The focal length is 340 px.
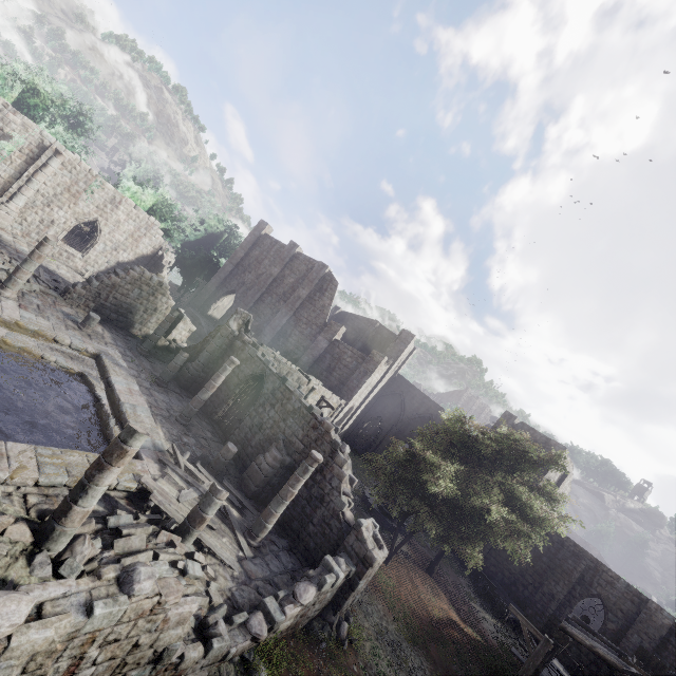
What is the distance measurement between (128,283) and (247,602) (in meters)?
18.9

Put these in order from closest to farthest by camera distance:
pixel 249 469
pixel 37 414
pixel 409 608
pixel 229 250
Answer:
pixel 37 414 < pixel 249 469 < pixel 409 608 < pixel 229 250

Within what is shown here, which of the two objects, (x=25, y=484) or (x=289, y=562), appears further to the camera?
(x=289, y=562)

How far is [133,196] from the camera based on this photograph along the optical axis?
93.2 feet

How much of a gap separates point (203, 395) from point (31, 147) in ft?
70.2

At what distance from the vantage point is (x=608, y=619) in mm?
22891

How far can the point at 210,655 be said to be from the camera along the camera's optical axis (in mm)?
7422

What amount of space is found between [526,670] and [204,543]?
1190 centimetres

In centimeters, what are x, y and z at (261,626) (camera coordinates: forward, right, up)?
(885, -201, -757)

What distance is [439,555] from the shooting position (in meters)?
22.6

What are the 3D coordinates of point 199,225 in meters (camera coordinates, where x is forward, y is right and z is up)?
(44.44, -18.26, 14.79)

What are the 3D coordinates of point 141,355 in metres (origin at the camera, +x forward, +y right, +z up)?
(20.52, -11.96, -1.06)

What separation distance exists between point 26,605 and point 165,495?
23.5 feet

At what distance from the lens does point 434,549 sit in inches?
1085

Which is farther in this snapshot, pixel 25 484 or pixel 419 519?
pixel 419 519

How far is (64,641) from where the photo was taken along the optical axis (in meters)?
4.49

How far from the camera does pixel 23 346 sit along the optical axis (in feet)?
44.2

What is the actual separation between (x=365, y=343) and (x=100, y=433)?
30679 mm

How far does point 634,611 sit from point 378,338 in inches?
1161

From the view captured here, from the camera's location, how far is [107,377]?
15031 millimetres

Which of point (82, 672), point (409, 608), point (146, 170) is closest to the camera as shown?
point (82, 672)

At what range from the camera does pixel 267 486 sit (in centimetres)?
1541
